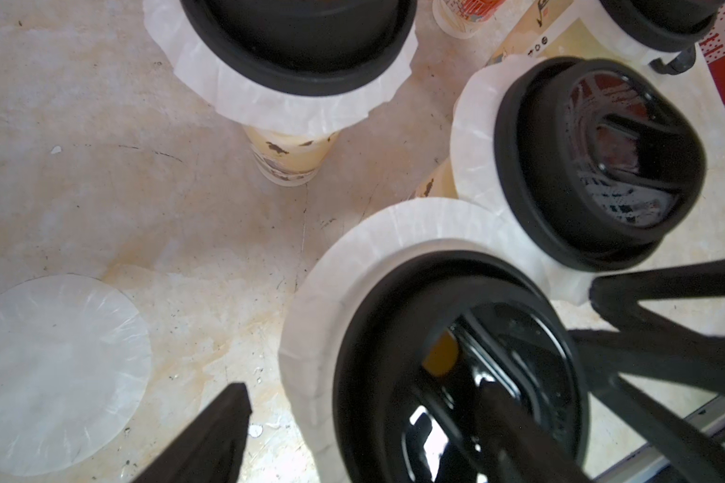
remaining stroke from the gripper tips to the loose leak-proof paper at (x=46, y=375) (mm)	85
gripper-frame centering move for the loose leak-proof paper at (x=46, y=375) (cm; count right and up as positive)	(-21.2, -9.7)
